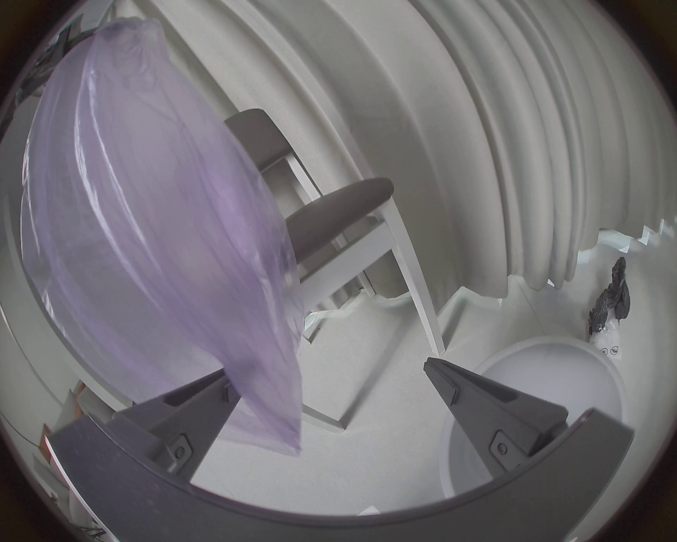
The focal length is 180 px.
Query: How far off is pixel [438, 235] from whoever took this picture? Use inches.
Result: Approximately 16.1 in.
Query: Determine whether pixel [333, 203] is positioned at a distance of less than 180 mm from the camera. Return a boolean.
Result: False
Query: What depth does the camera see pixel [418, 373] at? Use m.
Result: Approximately 0.409 m.
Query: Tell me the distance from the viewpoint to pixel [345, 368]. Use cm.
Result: Approximately 53.9 cm.
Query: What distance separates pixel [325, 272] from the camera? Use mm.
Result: Approximately 234 mm.
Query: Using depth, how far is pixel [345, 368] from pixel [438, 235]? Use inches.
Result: Approximately 18.7 in.
